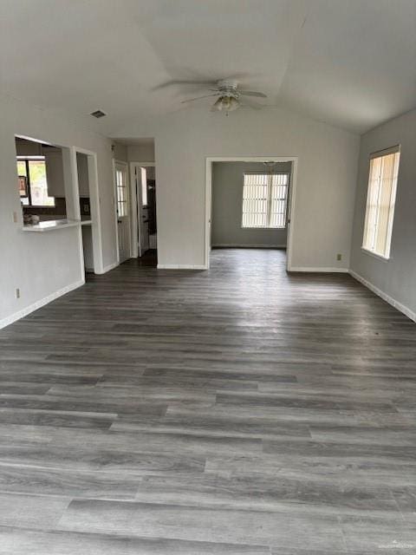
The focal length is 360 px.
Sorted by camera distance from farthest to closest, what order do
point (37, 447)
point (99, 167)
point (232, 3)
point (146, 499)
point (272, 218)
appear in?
point (272, 218)
point (99, 167)
point (232, 3)
point (37, 447)
point (146, 499)

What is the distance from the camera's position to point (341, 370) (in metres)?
3.14

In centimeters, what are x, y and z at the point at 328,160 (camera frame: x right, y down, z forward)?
(226, -218, 679)

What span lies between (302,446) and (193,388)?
37.2 inches

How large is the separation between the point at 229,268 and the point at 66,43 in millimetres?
4938

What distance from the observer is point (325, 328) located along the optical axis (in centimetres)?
415

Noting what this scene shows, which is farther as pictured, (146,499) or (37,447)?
(37,447)

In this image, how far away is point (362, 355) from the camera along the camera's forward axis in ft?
11.4

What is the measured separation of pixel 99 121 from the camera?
6.05 m

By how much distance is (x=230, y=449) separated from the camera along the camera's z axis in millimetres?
2152

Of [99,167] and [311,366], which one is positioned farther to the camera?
[99,167]

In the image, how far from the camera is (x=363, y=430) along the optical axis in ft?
7.64

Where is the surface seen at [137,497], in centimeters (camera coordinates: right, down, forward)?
(-35, 109, 181)

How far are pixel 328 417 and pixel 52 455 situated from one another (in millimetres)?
1758

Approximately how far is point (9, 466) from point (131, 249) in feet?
22.6

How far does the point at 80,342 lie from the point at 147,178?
6.61 metres

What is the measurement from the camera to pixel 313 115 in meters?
6.42

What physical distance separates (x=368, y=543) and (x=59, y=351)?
2880mm

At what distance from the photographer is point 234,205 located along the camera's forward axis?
35.2ft

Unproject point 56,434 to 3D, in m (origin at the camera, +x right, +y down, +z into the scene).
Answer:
(-0.95, 0.98, 2.29)

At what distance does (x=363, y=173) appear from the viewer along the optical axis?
6.49m

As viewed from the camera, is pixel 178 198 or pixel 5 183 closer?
pixel 5 183

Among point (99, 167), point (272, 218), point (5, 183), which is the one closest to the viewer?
point (5, 183)
